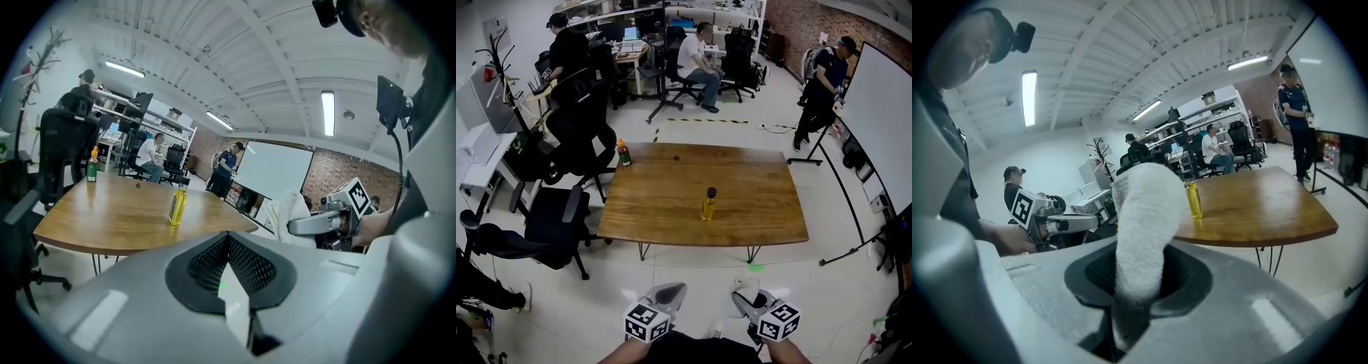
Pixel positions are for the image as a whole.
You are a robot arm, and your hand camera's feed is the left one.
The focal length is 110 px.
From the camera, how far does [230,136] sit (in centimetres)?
485.7

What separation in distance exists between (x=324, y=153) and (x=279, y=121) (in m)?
1.607

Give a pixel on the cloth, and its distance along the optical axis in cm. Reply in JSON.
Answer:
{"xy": [294, 210], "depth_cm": 18.0}

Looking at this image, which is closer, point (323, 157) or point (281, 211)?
point (281, 211)

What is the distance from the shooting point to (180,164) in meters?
3.071

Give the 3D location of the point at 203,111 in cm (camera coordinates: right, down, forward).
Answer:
(-92.1, -258.0, 353.5)

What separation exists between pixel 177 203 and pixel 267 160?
1.534 meters

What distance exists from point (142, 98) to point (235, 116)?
3115 millimetres

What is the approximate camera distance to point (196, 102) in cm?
320.8

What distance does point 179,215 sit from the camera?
400 mm

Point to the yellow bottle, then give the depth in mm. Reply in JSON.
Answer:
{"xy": [176, 207], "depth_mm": 384}

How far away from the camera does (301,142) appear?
272.4 centimetres

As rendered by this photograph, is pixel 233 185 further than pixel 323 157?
Yes

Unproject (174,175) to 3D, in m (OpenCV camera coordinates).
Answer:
(-1.724, -0.168, 3.216)

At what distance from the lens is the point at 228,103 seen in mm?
2924

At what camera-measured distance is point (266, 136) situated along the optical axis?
3590mm

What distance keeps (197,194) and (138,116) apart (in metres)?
1.575

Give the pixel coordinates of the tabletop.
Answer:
[108,214]

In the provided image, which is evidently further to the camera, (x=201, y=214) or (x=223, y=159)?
(x=223, y=159)

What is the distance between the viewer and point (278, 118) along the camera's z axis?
2.756 m
